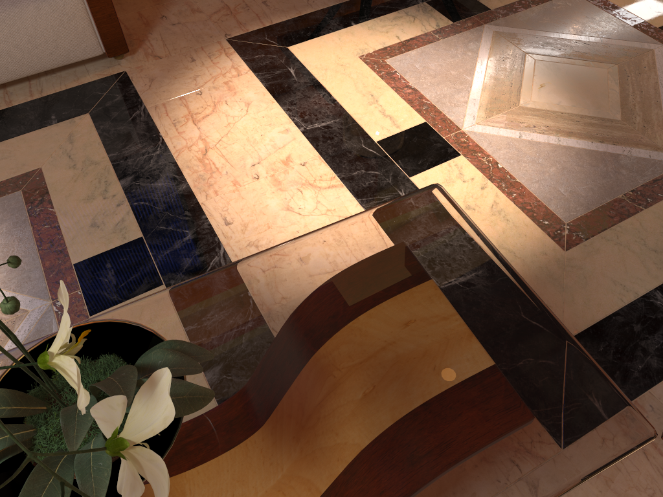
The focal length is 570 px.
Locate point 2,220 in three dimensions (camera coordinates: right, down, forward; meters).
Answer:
(-1.19, -0.02, 2.08)

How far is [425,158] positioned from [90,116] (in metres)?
1.43

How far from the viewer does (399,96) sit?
2.48 meters

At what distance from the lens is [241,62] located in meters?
2.69

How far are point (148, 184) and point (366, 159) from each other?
2.74 ft

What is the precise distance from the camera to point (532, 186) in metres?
2.11

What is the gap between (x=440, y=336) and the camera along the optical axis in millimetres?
1164

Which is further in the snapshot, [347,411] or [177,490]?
[347,411]

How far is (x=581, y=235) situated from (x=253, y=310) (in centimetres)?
126

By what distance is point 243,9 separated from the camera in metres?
3.01

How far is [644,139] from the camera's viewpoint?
2.25 meters

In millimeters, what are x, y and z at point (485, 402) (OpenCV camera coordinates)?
(288, 331, 1070)

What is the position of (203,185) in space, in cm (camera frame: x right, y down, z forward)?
(-48, -15, 217)

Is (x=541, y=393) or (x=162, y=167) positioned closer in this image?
(x=541, y=393)

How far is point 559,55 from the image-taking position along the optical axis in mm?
2640

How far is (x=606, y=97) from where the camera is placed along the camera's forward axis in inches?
95.6

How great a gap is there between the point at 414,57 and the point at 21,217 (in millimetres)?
1786

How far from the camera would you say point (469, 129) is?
7.62ft

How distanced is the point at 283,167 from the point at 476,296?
1.17 metres

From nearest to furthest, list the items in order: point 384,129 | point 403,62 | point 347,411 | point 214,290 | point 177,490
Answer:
1. point 177,490
2. point 347,411
3. point 214,290
4. point 384,129
5. point 403,62

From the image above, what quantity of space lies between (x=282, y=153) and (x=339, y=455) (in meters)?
1.44

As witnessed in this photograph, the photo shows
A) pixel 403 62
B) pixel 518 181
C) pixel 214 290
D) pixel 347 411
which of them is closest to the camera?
pixel 347 411

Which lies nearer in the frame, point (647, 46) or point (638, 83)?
point (638, 83)
